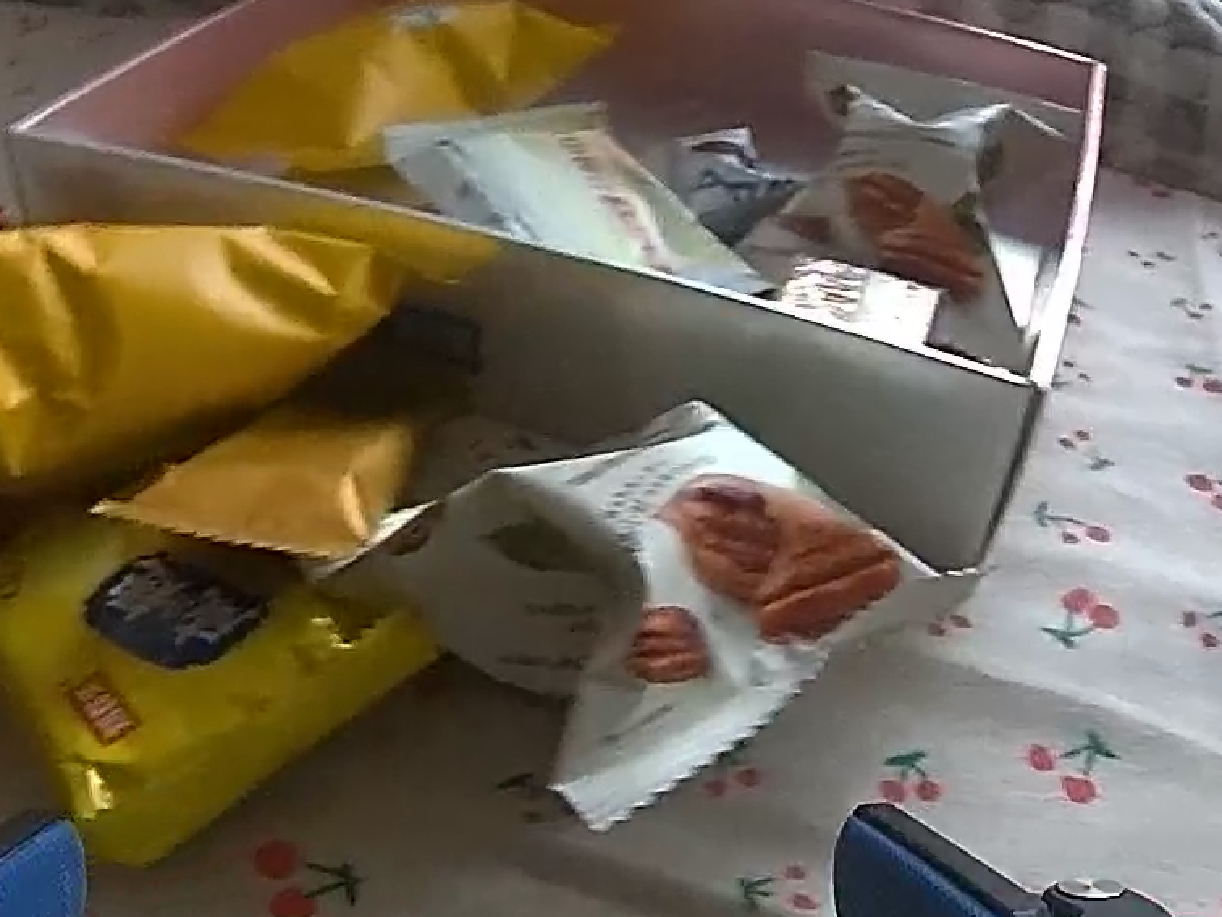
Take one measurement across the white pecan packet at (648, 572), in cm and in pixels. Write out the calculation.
True span ≈ 4.7 cm
Edges: (572, 454), (751, 733)
Span in pixels = √((751 − 572)² + (733 − 454)²) = 331 px
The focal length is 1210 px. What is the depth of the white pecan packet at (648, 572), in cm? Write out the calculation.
Depth = focal length × true span ÷ span in pixels = 1210 × 4.7 ÷ 331 = 17.2 cm
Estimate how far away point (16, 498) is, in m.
0.219
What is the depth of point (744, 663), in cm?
16.2
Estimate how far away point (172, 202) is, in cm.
26.9
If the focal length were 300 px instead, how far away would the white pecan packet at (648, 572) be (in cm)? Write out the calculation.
Depth = focal length × true span ÷ span in pixels = 300 × 4.7 ÷ 331 = 4.3 cm
